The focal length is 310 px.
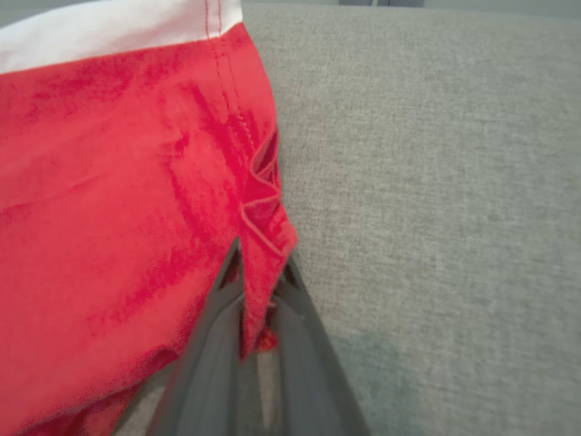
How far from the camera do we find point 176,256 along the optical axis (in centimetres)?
9.2

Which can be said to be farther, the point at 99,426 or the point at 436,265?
the point at 436,265

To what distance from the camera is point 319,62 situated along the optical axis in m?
0.142

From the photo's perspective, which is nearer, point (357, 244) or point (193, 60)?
point (357, 244)

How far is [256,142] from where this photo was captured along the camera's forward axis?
0.111 metres

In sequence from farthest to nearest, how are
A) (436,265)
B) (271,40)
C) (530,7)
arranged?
1. (530,7)
2. (271,40)
3. (436,265)

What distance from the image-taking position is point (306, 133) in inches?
4.75

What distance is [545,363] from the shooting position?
3.39 inches

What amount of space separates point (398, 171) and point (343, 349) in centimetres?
6.1

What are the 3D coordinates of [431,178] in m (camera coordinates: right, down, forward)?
(0.046, -0.013, 0.111)

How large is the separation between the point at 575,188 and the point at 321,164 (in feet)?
0.263

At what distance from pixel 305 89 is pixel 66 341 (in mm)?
125

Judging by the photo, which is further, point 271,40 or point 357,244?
point 271,40

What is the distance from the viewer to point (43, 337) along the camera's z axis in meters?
0.080

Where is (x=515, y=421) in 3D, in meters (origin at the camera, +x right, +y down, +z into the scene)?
(0.054, 0.049, 0.080)

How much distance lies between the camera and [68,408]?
0.072 m

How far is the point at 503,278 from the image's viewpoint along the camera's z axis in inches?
3.76

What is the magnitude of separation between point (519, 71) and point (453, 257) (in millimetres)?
93

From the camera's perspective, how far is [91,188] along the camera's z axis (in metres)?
0.103

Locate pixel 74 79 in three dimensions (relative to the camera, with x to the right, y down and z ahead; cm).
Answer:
(-9.3, -6.0, 12.2)

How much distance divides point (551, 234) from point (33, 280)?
0.521 ft

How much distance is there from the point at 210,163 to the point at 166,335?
5.8 centimetres

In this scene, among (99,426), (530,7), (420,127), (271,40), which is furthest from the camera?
(530,7)
